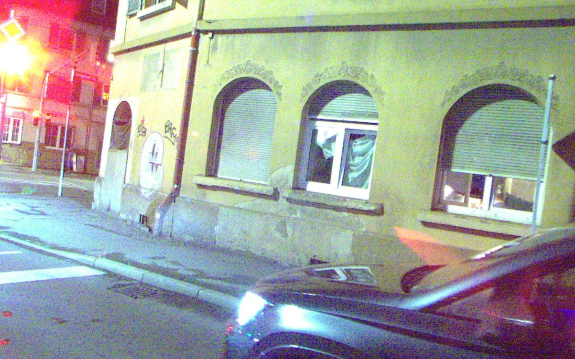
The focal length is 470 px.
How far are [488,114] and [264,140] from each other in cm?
365

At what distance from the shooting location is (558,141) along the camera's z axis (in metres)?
6.22

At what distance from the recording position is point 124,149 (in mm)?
11098

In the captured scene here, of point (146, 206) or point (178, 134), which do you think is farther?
point (146, 206)

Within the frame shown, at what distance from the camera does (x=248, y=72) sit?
8304 millimetres

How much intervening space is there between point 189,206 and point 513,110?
5.54 m

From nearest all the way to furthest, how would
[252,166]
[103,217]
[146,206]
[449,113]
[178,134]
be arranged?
[449,113], [252,166], [178,134], [146,206], [103,217]

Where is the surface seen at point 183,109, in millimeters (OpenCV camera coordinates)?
(-1948, -1274, 8798)

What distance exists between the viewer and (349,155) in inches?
311

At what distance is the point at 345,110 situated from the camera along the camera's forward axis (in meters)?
7.72

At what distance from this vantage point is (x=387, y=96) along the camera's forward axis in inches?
284

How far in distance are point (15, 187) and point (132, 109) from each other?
8288 mm

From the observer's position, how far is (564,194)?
6.16 m

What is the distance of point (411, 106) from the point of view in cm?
704

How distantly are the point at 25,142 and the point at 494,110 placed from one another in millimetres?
30015

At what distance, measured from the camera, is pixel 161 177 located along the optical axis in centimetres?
953

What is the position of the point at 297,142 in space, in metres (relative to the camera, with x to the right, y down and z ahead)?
(0.15, -0.59, 7.84)

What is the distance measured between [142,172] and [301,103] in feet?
14.0

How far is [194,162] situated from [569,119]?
5.95 metres

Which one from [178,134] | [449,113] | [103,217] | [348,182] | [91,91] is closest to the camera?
[449,113]

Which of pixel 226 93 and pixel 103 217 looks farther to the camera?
pixel 103 217

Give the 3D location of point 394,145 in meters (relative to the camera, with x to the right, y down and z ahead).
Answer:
(1.60, -0.49, 7.12)
